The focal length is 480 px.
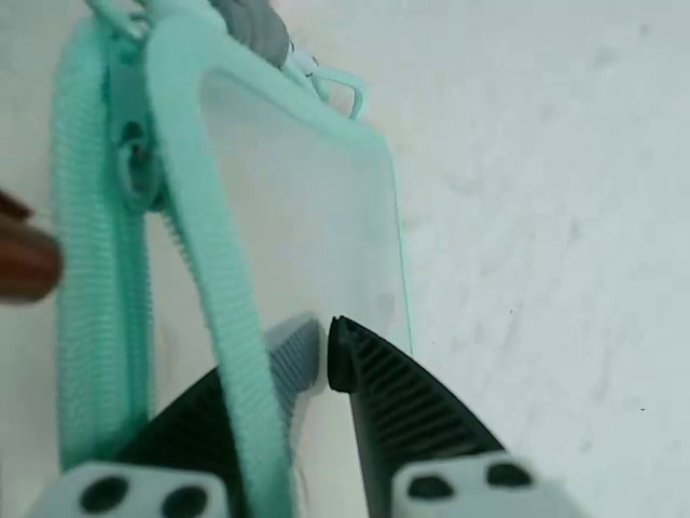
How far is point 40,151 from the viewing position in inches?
10.45

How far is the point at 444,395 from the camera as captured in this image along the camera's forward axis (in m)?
0.079

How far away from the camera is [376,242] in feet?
0.690

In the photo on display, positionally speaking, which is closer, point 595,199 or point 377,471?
point 377,471

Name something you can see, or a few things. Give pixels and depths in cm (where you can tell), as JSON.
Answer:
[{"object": "pouch", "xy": [303, 183]}, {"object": "zip", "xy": [217, 271], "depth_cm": 7.2}]

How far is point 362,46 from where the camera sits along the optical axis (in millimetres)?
271

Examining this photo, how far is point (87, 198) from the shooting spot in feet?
0.234

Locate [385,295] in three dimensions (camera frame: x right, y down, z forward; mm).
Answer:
(13, 16, 215)

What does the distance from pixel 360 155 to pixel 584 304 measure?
0.554ft

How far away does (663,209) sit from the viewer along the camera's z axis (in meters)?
0.285

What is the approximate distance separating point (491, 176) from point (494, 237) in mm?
35

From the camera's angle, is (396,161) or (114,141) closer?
(114,141)

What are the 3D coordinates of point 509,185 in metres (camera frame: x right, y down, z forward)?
(0.088, -0.043, 0.279)

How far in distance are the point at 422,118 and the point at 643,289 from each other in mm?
164

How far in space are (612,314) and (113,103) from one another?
289 mm

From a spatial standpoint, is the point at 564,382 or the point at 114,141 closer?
the point at 114,141

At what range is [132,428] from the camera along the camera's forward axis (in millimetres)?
72

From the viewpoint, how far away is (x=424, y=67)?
27.3 centimetres
